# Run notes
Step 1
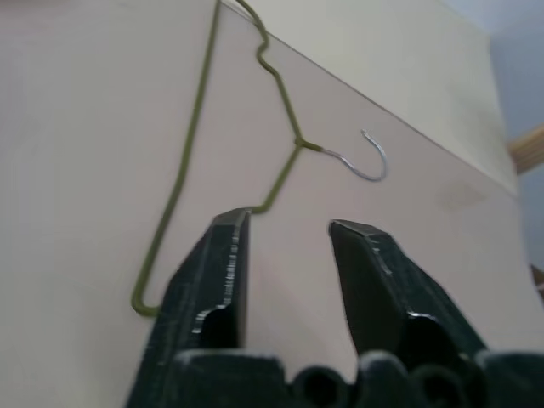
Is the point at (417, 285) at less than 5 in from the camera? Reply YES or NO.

YES

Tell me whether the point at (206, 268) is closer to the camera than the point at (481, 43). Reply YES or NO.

YES

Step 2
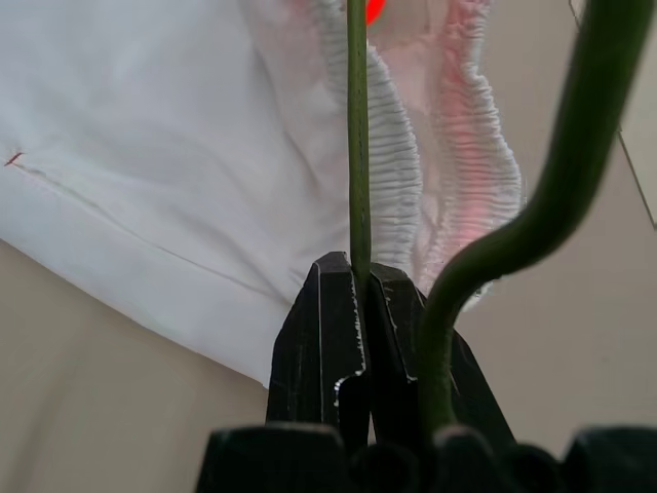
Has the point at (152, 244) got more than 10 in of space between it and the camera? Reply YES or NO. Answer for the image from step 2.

NO

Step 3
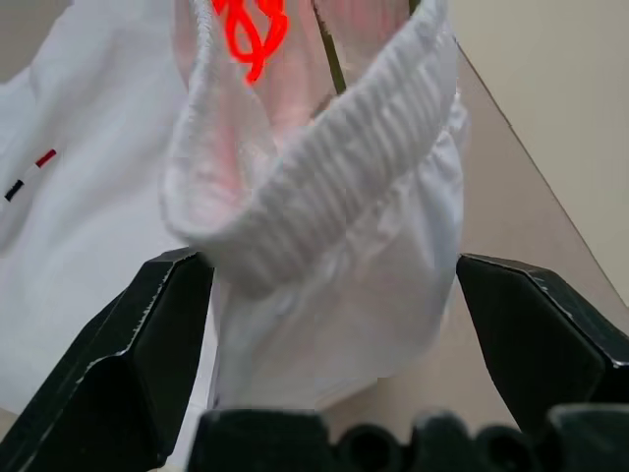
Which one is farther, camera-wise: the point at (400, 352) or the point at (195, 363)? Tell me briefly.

Farther: the point at (400, 352)

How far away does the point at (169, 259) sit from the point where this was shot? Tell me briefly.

It's roughly 2.9 in from the lens.

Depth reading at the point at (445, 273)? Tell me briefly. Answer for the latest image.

The point at (445, 273) sits about 3.6 in away.

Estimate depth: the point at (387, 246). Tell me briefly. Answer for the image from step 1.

The camera is 2.9 in from the point at (387, 246).

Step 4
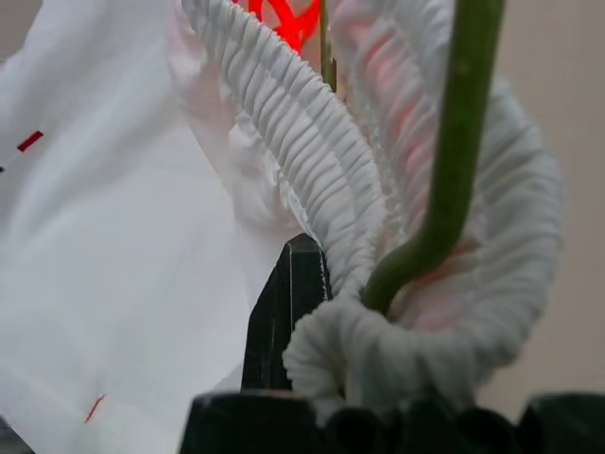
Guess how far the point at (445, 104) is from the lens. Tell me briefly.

4.4 in from the camera.

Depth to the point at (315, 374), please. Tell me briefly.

Approximately 3.2 in.

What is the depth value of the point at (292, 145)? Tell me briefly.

Roughly 3.8 in from the viewpoint.

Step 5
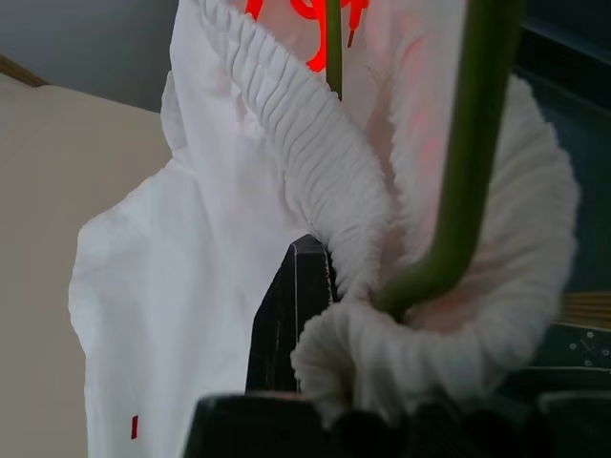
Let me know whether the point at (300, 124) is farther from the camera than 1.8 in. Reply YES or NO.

YES

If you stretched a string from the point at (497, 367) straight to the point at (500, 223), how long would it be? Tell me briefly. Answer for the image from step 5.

About 1.3 in apart.

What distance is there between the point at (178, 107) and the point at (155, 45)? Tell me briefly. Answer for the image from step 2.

About 1.4 in, straight-line.

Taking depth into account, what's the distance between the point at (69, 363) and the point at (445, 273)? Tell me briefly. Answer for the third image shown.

Close to 3.0 in.

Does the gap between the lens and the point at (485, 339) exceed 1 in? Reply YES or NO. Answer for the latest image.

YES

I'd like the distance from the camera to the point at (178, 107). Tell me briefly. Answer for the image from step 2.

7.9 in, roughly.

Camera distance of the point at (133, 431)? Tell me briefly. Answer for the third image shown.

That's 2.4 in.

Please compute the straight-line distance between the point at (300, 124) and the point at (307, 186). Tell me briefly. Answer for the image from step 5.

Close to 0.6 in.

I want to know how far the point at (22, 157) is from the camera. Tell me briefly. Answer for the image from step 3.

Depth: 8.9 in.

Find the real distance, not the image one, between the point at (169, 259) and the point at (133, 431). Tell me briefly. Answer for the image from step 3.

Roughly 1.2 in.

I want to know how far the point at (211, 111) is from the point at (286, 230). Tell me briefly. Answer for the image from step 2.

Just about 2.8 in.

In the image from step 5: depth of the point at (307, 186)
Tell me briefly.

3.6 in.

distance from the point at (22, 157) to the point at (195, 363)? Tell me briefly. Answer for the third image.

My estimate is 8.7 in.

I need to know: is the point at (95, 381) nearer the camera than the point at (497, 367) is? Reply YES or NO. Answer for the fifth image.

NO

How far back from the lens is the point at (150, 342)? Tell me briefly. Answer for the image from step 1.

Around 2.3 in.

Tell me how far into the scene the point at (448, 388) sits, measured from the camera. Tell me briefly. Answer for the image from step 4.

Roughly 3.0 in.

